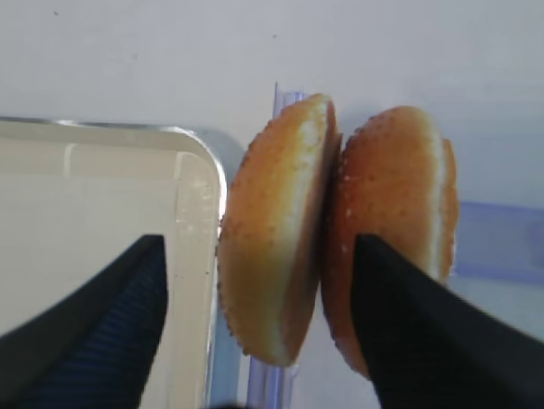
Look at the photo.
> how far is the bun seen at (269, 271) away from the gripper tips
3 mm
